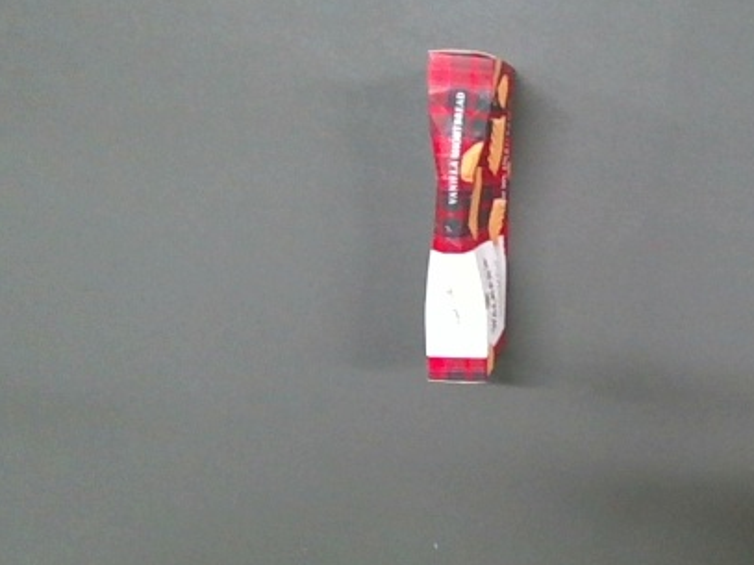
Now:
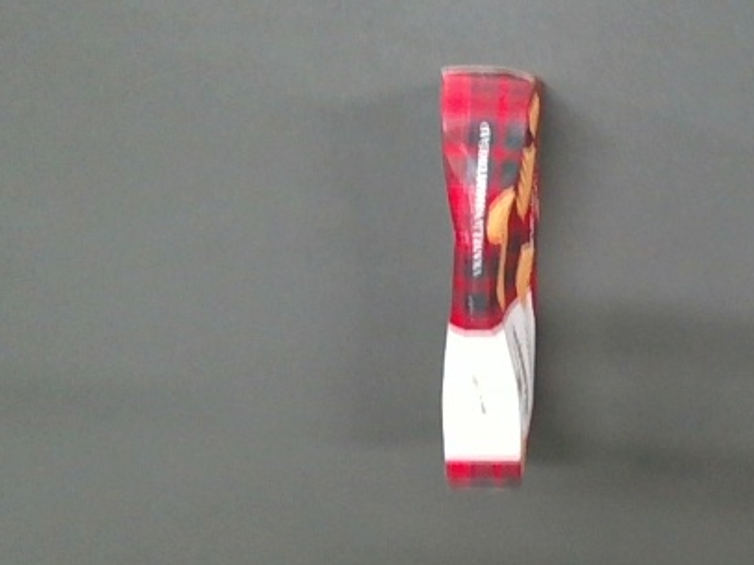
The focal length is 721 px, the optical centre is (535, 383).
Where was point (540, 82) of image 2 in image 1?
[509, 67]
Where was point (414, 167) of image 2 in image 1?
[411, 135]
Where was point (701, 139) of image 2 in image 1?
[638, 116]
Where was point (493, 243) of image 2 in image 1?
[466, 181]
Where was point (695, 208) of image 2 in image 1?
[635, 172]
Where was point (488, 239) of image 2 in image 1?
[461, 178]
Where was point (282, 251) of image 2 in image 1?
[305, 201]
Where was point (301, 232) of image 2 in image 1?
[320, 186]
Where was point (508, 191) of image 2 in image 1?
[478, 143]
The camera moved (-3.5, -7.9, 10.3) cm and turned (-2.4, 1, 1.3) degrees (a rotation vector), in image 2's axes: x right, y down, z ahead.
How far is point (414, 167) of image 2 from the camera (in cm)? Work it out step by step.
Match in image 1: (411, 135)
Lens distortion: small
Without the rotation = (411, 135) rotated by (2.4, -1, -1.3) degrees = (390, 103)
Parallax in y = 103 - 167 = -64 px
Pixels from centre = 103 - 383 = -280 px
Depth = (focal length · move down - pixels from centre · move ahead) / parallax = (721 · (-7.9) - (-280) · 10.3) / (-64) = (-5695.9 - (-2884)) / (-64) = -2811.9 / (-64) = 43.9 cm
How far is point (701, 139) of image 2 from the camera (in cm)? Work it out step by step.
Match in image 1: (638, 116)
Lens distortion: small
Without the rotation = (638, 116) rotated by (2.4, -1, -1.3) degrees = (620, 80)
Parallax in x = 620 - 701 = -81 px
Pixels from centre = 620 - 535 = 85 px
Depth = (focal length · move right - pixels from centre · move ahead) / parallax = (721 · (-3.5) - 85 · 10.3) / (-81) = (-2523.5 - 875.5) / (-81) = -3399 / (-81) = 42.0 cm
